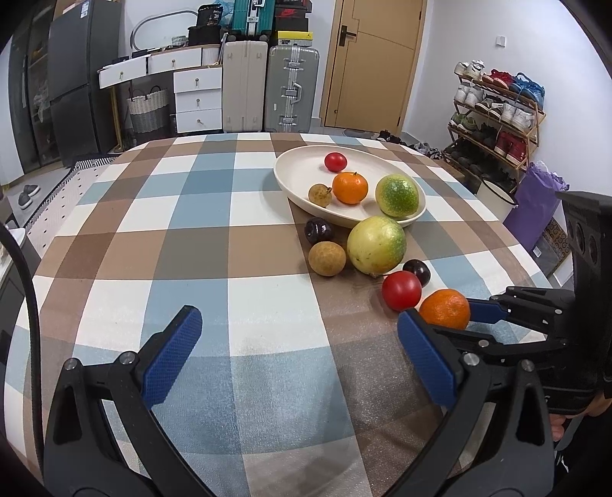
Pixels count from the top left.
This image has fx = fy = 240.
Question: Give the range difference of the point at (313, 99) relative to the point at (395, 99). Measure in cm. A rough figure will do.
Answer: -74

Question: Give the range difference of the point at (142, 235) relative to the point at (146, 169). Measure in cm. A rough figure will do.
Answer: -12

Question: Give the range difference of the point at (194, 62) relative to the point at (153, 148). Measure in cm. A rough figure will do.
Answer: 94

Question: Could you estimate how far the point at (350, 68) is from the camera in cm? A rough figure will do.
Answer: 227

